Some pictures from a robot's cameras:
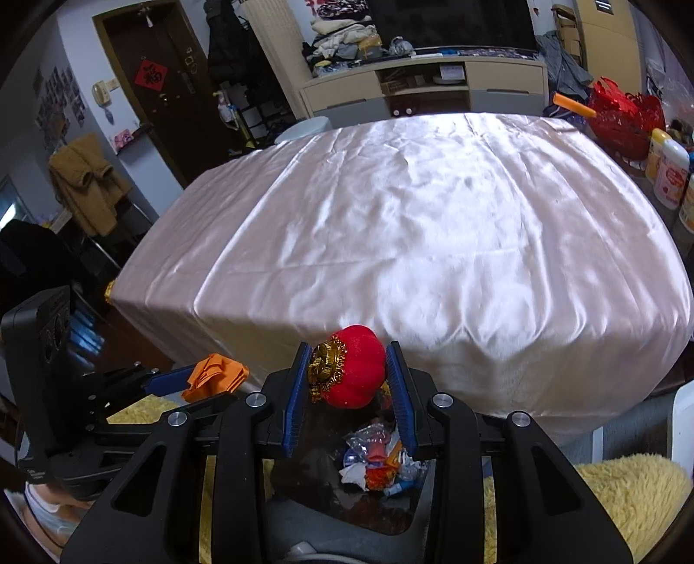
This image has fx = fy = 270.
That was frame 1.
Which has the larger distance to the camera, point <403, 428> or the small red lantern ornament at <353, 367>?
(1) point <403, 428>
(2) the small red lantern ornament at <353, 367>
2

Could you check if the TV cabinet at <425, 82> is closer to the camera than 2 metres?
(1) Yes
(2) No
1

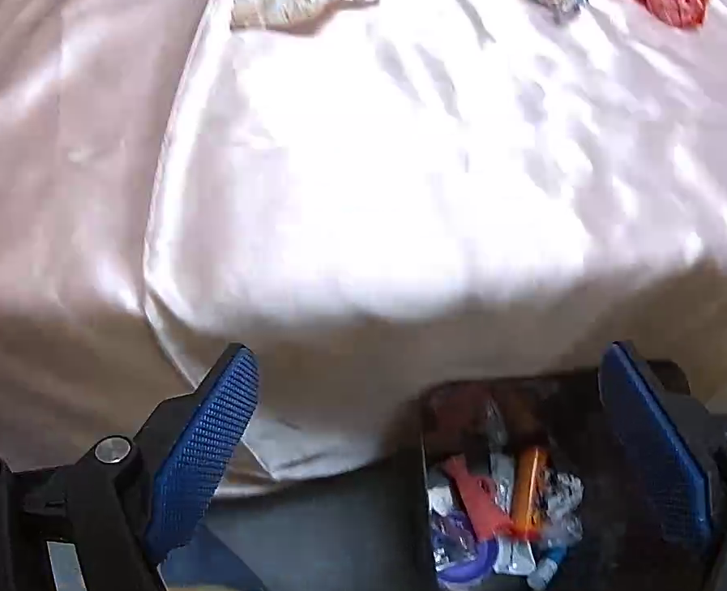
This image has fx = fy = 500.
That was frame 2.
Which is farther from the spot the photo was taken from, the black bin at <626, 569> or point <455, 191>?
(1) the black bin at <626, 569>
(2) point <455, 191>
1

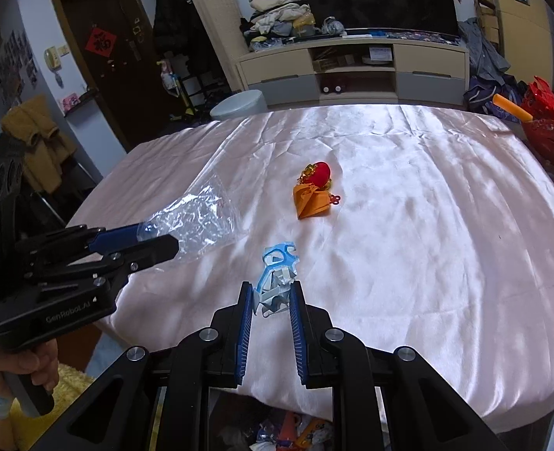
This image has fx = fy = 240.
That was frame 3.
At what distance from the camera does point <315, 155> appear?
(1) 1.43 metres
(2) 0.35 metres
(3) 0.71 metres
2

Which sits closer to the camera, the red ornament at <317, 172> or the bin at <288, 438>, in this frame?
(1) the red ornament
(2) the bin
1

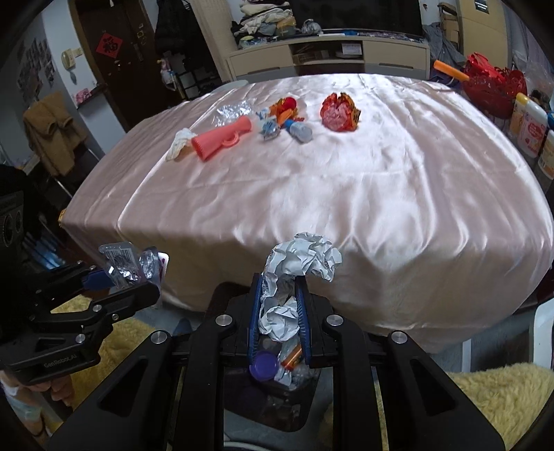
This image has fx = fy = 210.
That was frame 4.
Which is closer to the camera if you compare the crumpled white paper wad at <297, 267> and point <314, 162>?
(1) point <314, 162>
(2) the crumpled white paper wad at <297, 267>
2

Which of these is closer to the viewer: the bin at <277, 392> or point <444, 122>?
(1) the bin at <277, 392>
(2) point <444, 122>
2

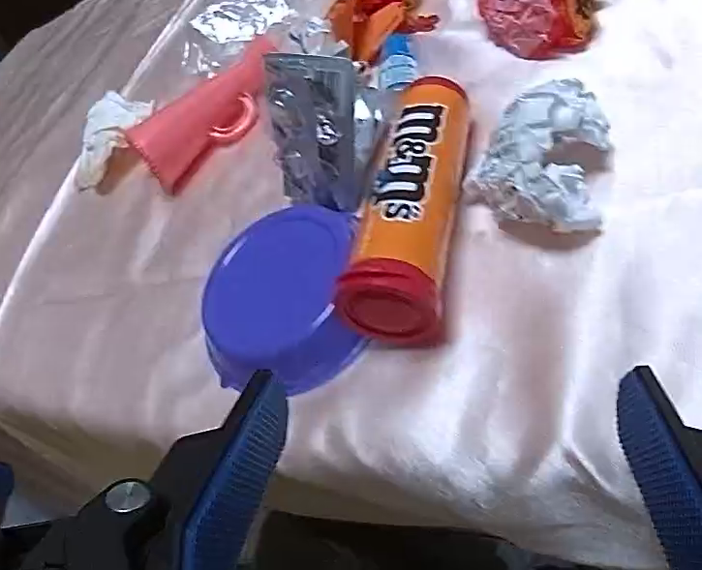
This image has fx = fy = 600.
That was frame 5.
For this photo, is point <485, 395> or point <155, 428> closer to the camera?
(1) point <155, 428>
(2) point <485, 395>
2

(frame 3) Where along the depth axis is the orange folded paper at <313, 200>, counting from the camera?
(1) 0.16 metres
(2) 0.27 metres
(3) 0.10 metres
2

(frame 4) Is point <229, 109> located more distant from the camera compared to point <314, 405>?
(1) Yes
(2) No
1

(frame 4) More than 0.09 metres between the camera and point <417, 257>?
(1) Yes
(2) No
1

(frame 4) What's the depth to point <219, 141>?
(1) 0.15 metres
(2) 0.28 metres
2

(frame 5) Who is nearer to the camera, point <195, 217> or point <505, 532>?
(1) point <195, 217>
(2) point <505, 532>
2

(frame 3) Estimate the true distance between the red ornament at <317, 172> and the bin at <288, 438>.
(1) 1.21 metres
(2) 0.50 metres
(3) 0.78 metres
2

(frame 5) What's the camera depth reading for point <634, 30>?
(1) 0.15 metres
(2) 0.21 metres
2

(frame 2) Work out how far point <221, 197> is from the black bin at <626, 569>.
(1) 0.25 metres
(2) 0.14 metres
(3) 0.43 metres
3

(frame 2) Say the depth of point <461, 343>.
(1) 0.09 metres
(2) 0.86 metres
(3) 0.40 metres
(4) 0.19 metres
4

